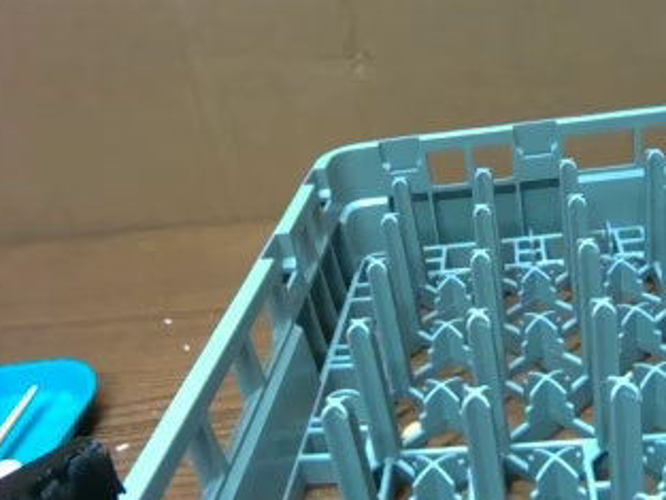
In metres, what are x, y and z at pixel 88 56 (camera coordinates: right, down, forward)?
(-0.215, -0.174, 0.649)

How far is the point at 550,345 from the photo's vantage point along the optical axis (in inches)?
14.69

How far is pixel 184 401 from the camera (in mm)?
266

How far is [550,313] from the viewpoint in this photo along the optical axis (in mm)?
381

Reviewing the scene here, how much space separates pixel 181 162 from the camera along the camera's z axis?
0.678 metres

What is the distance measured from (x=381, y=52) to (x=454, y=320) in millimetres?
281

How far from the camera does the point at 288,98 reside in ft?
2.035

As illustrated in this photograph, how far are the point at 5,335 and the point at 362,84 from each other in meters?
0.348

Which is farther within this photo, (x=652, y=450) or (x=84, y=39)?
(x=84, y=39)

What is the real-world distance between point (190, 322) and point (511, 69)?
325mm

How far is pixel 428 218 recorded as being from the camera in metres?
0.489

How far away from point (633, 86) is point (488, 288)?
0.308 meters

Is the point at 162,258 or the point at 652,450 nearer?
the point at 652,450

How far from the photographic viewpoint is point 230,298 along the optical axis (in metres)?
0.552

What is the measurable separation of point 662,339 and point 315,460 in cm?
19.5

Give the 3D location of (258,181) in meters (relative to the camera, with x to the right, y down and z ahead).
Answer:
(-0.067, -0.065, 0.667)

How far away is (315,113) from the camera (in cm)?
62.1

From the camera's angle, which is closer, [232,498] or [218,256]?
[232,498]

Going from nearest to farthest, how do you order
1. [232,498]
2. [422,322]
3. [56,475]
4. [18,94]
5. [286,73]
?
[56,475] → [232,498] → [422,322] → [286,73] → [18,94]

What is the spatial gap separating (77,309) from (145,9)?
0.848 feet

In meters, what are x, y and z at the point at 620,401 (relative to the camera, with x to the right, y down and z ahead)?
(0.099, 0.053, 0.229)

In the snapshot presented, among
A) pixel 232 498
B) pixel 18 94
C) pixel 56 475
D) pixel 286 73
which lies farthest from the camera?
pixel 18 94

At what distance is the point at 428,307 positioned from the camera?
46.2cm
